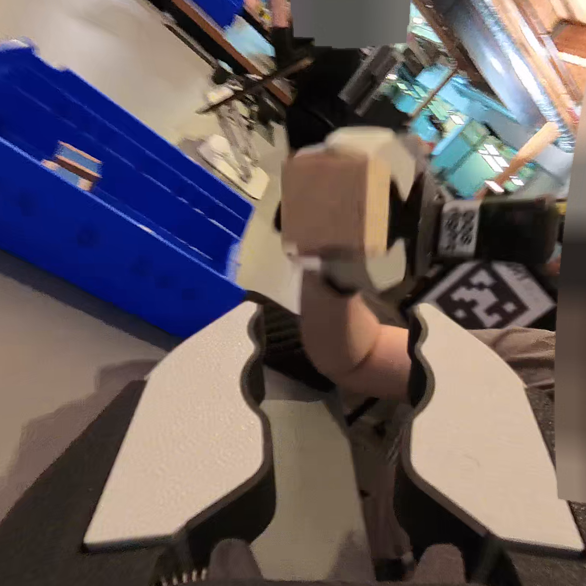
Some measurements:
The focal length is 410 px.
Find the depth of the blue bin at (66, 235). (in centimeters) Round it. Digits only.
38
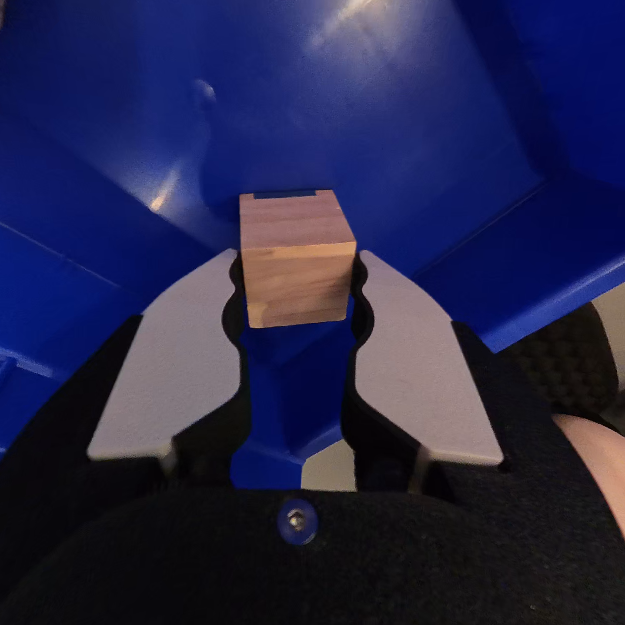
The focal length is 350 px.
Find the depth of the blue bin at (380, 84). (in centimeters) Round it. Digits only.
12
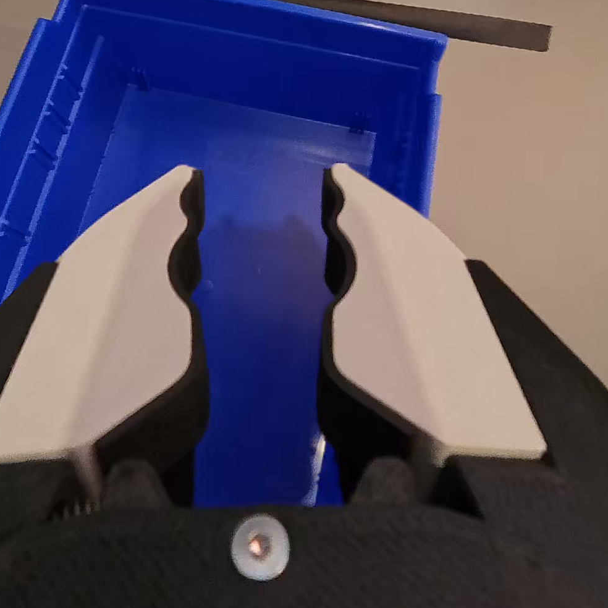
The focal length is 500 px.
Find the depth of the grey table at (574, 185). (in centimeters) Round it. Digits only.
35
